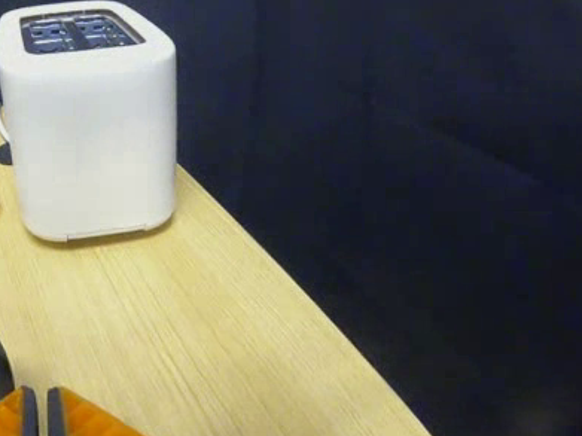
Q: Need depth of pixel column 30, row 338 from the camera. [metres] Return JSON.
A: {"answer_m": 0.248}
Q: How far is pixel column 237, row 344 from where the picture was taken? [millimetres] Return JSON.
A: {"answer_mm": 283}
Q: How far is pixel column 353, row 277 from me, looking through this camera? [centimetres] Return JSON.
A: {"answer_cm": 80.8}
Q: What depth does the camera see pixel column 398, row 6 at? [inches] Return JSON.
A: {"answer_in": 23.3}
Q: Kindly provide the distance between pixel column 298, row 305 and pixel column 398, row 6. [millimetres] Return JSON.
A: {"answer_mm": 489}
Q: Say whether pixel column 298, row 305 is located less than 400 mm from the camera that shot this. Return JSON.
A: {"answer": true}
